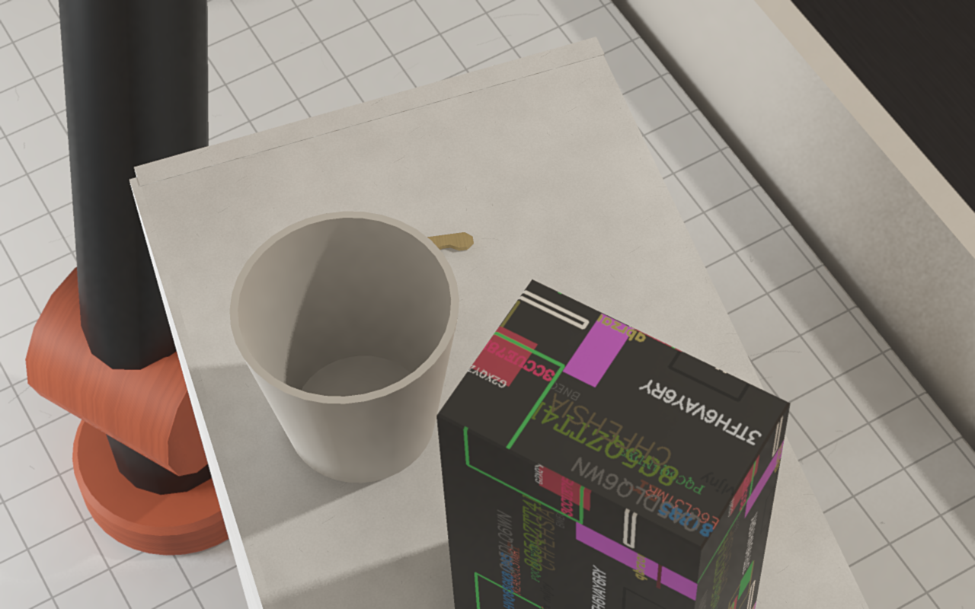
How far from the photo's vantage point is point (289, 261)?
2.724 ft

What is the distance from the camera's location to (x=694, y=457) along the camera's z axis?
2.203ft

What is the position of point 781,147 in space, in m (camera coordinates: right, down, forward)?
(0.200, -0.107, 1.492)

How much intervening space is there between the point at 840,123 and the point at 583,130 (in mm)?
484

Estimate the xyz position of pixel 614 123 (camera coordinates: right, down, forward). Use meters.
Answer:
(0.055, -0.078, 0.949)

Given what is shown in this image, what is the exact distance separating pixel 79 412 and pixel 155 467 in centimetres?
7.1

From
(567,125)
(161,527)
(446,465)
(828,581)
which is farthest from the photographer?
(161,527)

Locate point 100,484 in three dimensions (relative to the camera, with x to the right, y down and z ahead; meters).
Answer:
(-0.242, 0.112, 1.368)

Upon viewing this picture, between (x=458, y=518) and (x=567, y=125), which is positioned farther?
(x=567, y=125)

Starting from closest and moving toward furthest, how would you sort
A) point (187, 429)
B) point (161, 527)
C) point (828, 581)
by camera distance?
point (828, 581) < point (187, 429) < point (161, 527)

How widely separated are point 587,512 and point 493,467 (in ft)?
0.112

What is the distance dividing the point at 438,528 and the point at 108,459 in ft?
1.892

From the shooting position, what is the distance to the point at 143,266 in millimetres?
1190

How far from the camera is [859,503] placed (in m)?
1.385

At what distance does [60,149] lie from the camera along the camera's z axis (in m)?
1.557

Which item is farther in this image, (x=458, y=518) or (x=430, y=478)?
(x=430, y=478)

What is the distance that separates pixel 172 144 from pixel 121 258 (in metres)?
0.086

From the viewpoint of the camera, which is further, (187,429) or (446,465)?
(187,429)

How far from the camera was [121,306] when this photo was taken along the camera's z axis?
1.215 m

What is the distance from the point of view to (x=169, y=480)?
1.349 m

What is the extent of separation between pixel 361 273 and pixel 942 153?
1635 mm

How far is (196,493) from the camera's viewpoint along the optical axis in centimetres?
136.2

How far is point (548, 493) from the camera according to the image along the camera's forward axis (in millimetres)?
683
